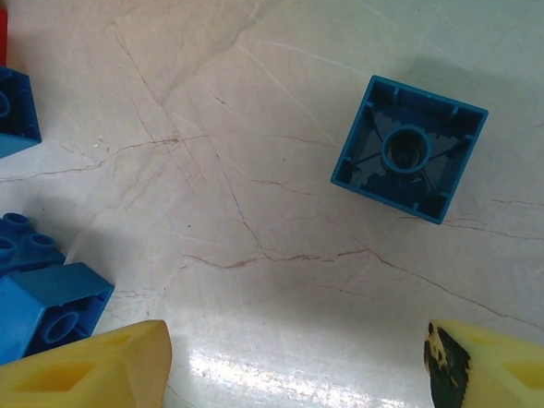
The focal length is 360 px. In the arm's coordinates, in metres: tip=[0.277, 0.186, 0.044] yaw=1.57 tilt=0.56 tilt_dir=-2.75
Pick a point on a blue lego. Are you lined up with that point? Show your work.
Blue lego: at (411, 140)
Going straight down, the gripper lands at: (319, 309)
Gap right in the image ≈ 0.030 m
Gap up in the image ≈ 0.053 m
Image right, in the arm's axes = (cos(yaw), sin(yaw)) = (cos(1.57), sin(1.57)) = (0.001, 1.000)
Image up, in the arm's axes = (-sin(yaw), cos(yaw)) = (-1.000, 0.001)
Move = gap right × image right + gap up × image up = 0.030 × (0.001, 1.000) + 0.053 × (-1.000, 0.001) = (-0.053, 0.030) m
New position = tip + move = (0.277, 0.186) + (-0.053, 0.030) = (0.224, 0.216) m
Distance to move = √((-0.053)² + 0.030²) = 0.061 m
Lined up (within 0.02 m)? 0.061 ≥ 0.02, so no
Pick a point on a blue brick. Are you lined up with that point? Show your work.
Blue brick: at (19, 125)
Going straight down, the gripper lands at: (319, 309)
Gap right in the image ≈ -0.126 m
Gap up in the image ≈ 0.073 m
Image right, in the arm's axes = (cos(yaw), sin(yaw)) = (cos(1.57), sin(1.57)) = (0.001, 1.000)
Image up, in the arm's axes = (-sin(yaw), cos(yaw)) = (-1.000, 0.001)
Move = gap right × image right + gap up × image up = -0.126 × (0.001, 1.000) + 0.073 × (-1.000, 0.001) = (-0.073, -0.126) m
New position = tip + move = (0.277, 0.186) + (-0.073, -0.126) = (0.204, 0.060) m
Distance to move = √((-0.073)² + (-0.126)²) = 0.146 m
Lined up (within 0.02 m)? 0.146 ≥ 0.02, so no
